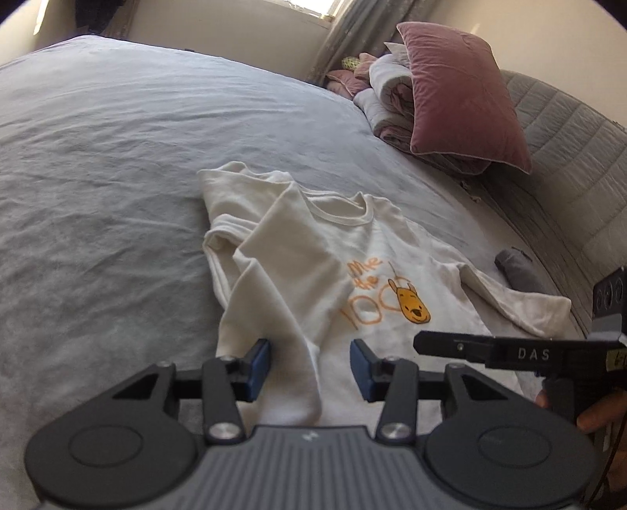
Query: What is the depth value of the point at [450, 334] (m)?
Result: 0.186
Query: What is the depth value of the point at [363, 93] (m)?
Result: 1.179
Query: What is the depth value of the point at [383, 327] (m)?
Result: 0.271
